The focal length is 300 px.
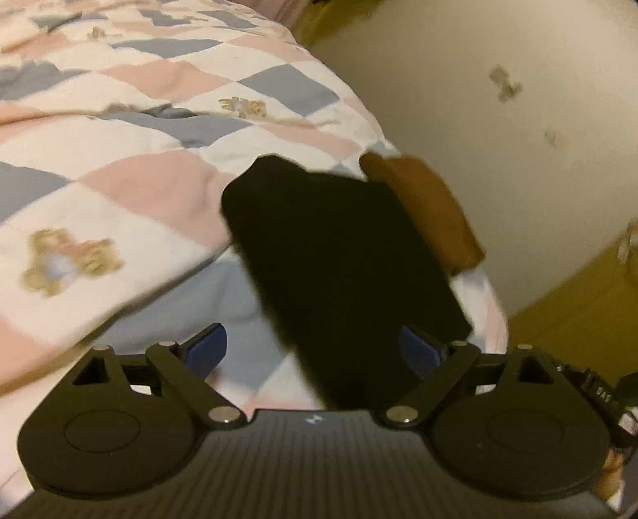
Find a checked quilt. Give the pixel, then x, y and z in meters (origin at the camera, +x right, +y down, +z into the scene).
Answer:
(129,129), at (-0.198, -0.136, 0.250)

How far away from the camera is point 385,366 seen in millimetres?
221

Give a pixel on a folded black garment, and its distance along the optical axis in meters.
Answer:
[340,255], 0.269 meters

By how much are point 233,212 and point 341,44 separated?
200.4 centimetres

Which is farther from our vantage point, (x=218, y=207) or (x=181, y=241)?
(x=218, y=207)

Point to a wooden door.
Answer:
(584, 312)

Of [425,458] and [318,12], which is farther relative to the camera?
[318,12]

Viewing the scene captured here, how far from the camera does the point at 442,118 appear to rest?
133.9cm

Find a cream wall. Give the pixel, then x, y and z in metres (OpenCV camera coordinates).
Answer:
(503,117), at (0.867, -0.660, 1.107)

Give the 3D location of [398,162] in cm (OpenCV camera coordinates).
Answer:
(15.0, -18.2, 53.6)

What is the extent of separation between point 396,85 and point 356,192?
151.1 centimetres

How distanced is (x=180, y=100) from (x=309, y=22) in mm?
1749

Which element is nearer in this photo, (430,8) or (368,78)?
(430,8)

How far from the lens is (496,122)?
1.140 m

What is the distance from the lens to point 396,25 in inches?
53.43

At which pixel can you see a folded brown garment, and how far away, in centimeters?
(426, 206), 47.5 centimeters

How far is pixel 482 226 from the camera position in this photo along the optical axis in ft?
4.289

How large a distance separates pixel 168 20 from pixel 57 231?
0.693m

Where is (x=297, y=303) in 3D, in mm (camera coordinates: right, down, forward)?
(-16, 32, 219)

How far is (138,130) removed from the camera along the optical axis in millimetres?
256

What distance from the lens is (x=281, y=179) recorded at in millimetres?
284

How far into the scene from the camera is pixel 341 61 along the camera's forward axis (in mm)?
1698
